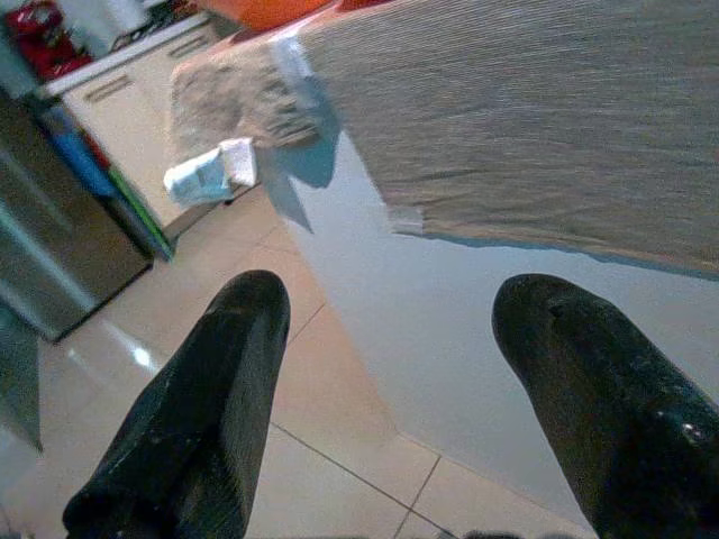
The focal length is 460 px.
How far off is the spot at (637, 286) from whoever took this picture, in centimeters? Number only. 32.7
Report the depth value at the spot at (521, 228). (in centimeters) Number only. 35.4
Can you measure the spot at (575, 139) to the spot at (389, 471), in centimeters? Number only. 77.8
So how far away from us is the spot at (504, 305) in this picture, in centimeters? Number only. 10.1
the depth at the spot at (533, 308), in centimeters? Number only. 8.9
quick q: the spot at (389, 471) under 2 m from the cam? yes
